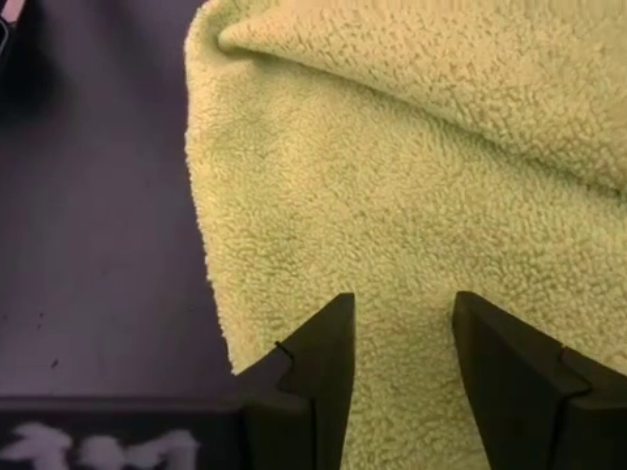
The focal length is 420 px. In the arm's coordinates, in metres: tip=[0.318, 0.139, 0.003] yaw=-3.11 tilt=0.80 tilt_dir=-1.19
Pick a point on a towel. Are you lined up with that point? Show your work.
Towel: pixel (506, 149)
Going straight down, the gripper lands at: (410, 313)
Error right in the image ~ 0.030 m
Error up in the image ~ 0.044 m
Image right, in the arm's axes = (cos(yaw), sin(yaw)) = (cos(-3.11), sin(-3.11)) = (-1.000, -0.032)
Image up, in the arm's axes = (-sin(yaw), cos(yaw)) = (0.032, -1.000)
Move = error right * image right + error up * image up = 0.030 * (-1.000, -0.032) + 0.044 * (0.032, -1.000) = (-0.029, -0.045) m
New position = tip + move = (0.318, 0.139) + (-0.029, -0.045) = (0.289, 0.094) m
Distance to move = sqrt((-0.029)**2 + (-0.045)**2) = 0.054 m
Lined up (within 0.02 m)? 0.054 >= 0.02, so no
